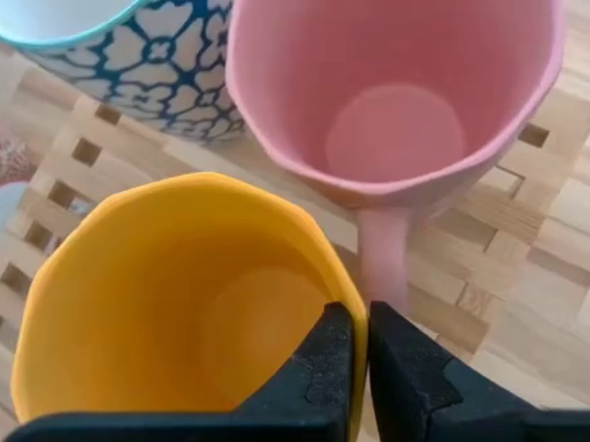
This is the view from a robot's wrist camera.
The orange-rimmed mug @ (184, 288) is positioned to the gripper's left.
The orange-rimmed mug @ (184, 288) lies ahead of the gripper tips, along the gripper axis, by 1.7 inches.
